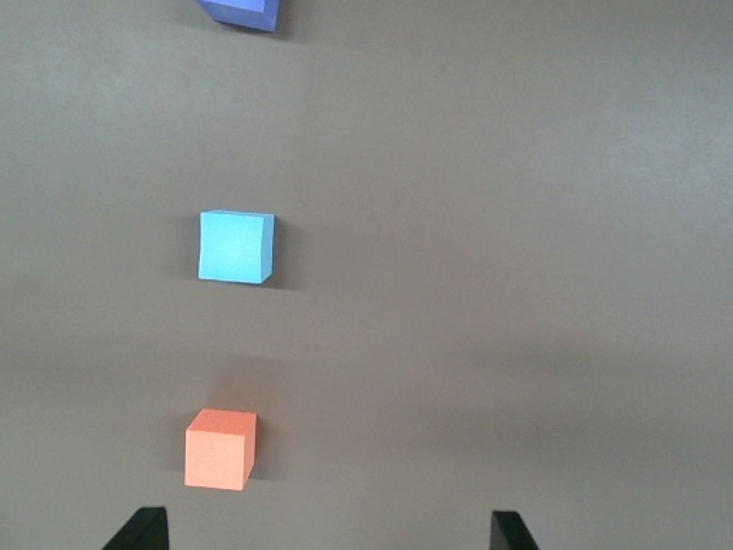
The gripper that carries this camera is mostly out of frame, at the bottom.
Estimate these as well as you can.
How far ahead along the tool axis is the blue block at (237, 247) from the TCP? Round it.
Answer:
Roughly 36 centimetres
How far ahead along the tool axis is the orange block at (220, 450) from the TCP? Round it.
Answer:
Roughly 38 centimetres
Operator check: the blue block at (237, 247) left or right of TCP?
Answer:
Left
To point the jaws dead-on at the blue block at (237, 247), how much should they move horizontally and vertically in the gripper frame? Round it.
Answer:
Left 11 centimetres / up 9 centimetres
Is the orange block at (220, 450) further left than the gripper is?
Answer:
Yes
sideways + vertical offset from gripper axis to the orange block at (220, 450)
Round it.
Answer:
Left 14 centimetres / down 11 centimetres
